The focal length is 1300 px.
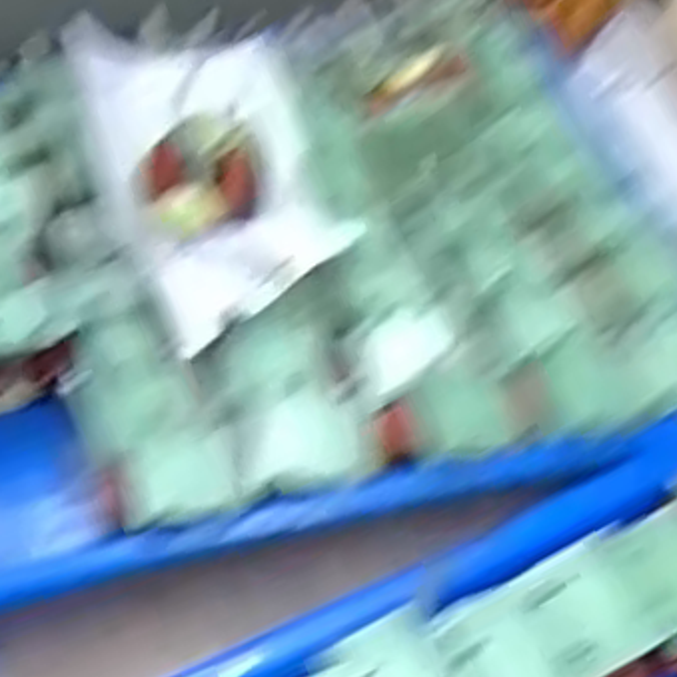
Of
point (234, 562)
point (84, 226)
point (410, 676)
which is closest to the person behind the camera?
point (410, 676)

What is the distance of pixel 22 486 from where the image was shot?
0.433 meters

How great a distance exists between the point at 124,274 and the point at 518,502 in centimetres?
14.7

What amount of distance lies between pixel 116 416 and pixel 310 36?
20.8cm

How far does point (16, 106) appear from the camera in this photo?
0.486 m

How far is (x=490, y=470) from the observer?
403mm

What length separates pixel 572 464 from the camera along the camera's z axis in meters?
0.406

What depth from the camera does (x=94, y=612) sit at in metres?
0.393

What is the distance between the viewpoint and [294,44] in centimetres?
53.2

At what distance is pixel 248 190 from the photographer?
1.435ft

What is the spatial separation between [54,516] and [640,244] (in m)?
0.217

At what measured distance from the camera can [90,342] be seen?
420 millimetres

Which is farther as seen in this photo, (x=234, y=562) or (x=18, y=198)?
(x=18, y=198)

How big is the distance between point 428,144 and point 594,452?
0.416ft

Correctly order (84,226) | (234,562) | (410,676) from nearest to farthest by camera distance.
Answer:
(410,676) → (234,562) → (84,226)

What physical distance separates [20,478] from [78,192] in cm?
10.4

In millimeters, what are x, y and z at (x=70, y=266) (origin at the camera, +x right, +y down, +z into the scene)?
(-91, -24, 434)

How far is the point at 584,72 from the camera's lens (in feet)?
1.939

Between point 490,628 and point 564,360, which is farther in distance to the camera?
point 564,360

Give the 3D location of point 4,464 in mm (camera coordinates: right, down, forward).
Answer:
(-115, 43, 441)

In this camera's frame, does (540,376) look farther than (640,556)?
Yes

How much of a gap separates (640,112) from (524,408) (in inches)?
8.51

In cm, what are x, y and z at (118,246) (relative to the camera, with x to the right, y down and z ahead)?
(-7.4, -3.1, 43.5)
